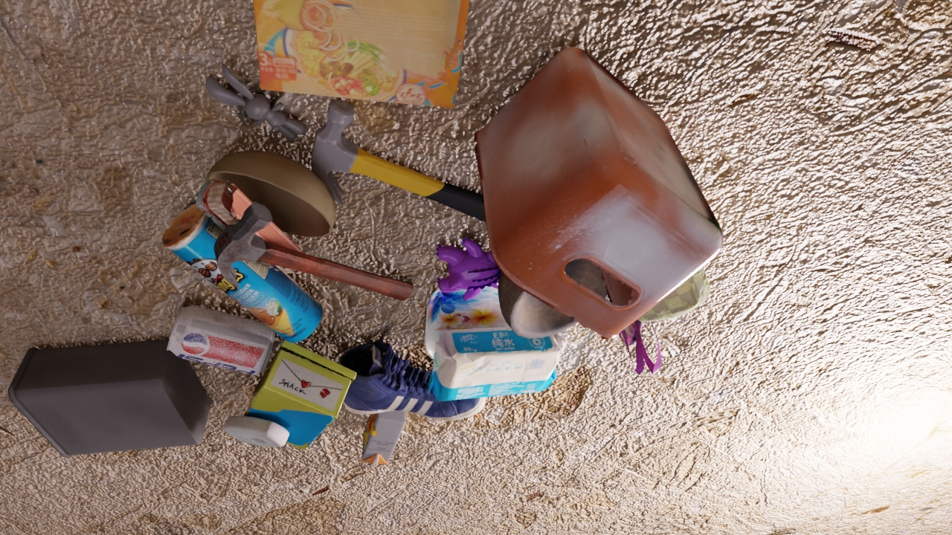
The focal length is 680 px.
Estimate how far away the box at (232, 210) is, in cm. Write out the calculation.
Edge pixels: (216, 179), (294, 250)
Physical size ≈ 12.6 cm
Apparent size = sqrt((294 - 216)^2 + (250 - 179)^2) = 105 px
Distance = focal length * physical size / apparent size = 680 * 12.6 / 105 = 81.6 cm
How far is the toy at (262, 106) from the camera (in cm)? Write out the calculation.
Edge pixels: (209, 76), (297, 137)
Physical size ≈ 11.8 cm
Apparent size = sqrt((297 - 209)^2 + (137 - 76)^2) = 107 px
Distance = focal length * physical size / apparent size = 680 * 11.8 / 107 = 75.0 cm
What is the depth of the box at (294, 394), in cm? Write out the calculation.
Edge pixels: (329, 359), (287, 442)
Physical size ≈ 14.4 cm
Apparent size = sqrt((329 - 287)^2 + (442 - 359)^2) = 93 px
Distance = focal length * physical size / apparent size = 680 * 14.4 / 93 = 105.3 cm
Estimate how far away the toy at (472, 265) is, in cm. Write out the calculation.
Edge pixels: (438, 279), (498, 279)
Physical size ≈ 8.2 cm
Apparent size = 498 - 438 = 60 px
Distance = focal length * physical size / apparent size = 680 * 8.2 / 60 = 92.9 cm
